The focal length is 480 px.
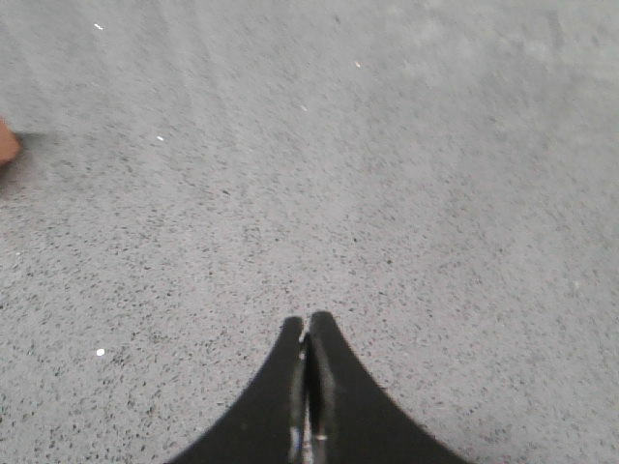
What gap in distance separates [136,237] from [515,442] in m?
0.250

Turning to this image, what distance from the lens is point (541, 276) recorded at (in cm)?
29.9

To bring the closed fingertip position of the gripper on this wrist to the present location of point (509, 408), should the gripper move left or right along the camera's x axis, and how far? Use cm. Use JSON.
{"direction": "right", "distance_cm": 10.1}

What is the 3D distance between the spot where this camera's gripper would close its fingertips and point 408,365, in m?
0.161

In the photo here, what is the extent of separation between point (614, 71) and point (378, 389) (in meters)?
0.490

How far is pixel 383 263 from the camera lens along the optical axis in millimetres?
304

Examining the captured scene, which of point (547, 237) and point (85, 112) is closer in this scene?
point (547, 237)

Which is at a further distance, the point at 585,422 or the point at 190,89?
the point at 190,89

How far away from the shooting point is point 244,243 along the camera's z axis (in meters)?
0.314

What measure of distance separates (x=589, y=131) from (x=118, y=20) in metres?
0.458

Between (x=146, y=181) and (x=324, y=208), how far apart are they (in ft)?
0.434

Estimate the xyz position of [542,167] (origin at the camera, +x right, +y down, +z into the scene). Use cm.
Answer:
(17.8, -4.0, 36.3)

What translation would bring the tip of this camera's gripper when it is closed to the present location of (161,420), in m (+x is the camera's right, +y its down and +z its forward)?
(-0.076, 0.068, 0.125)

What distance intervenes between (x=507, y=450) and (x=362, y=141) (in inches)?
9.26

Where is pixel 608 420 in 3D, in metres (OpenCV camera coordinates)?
(0.154, 0.101, 0.243)

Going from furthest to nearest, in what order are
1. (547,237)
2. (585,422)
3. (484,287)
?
(547,237) > (484,287) > (585,422)

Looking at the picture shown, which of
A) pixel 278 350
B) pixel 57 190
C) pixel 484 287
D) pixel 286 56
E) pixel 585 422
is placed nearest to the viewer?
pixel 278 350

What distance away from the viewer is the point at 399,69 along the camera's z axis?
0.449m

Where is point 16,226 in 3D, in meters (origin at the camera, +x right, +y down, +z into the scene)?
(-0.193, 0.004, 0.321)

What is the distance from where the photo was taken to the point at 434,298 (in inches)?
11.35

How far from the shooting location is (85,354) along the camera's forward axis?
0.865 feet

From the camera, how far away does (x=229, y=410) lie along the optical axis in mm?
75

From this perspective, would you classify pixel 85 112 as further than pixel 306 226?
Yes

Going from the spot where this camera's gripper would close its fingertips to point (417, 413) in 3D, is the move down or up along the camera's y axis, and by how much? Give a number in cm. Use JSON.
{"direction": "down", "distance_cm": 6.6}

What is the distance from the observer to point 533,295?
291 mm

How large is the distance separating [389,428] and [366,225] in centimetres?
25.9

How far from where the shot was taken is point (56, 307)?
0.282 m
